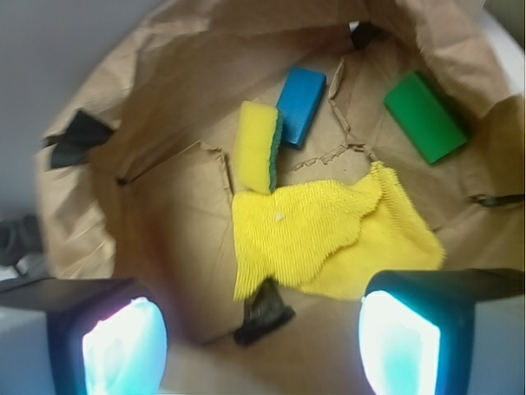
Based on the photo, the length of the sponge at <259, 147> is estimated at 2.5 inches.
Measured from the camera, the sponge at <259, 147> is 7.6 inches away.
